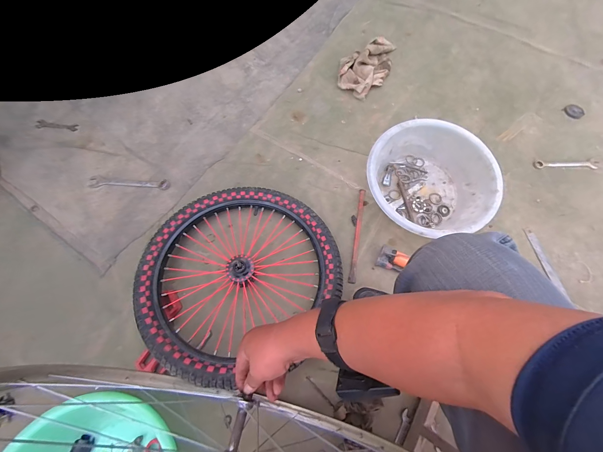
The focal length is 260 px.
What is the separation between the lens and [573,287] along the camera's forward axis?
2.260 ft

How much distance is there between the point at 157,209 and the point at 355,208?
57.1cm

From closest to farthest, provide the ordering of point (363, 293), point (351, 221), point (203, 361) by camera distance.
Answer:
point (203, 361)
point (363, 293)
point (351, 221)

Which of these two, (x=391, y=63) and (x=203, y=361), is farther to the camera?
(x=391, y=63)

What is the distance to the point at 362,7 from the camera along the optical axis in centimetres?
102.8

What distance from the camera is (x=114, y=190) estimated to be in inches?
30.04

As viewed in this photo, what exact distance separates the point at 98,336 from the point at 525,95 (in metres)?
1.474

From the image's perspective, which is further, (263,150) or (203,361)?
(263,150)

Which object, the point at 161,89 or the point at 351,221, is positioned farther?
the point at 161,89

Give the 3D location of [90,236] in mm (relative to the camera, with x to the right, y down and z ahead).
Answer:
(-571, 28, 714)

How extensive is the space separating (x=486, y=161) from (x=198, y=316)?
0.857 m

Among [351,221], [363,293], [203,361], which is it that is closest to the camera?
[203,361]

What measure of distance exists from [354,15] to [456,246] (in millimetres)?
1125

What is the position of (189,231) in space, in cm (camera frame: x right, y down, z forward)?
(-29.5, 1.5, 69.4)

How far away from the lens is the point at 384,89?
91.1 centimetres

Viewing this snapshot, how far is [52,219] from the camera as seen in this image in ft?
2.369

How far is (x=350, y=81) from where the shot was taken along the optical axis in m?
0.882

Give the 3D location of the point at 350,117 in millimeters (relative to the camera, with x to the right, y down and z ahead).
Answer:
(161, -360, 876)

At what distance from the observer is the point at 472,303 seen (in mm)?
186

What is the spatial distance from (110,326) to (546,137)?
4.549 feet

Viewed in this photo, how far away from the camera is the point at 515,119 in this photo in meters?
0.868

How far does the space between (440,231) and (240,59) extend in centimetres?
88.1

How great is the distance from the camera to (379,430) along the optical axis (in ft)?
1.945
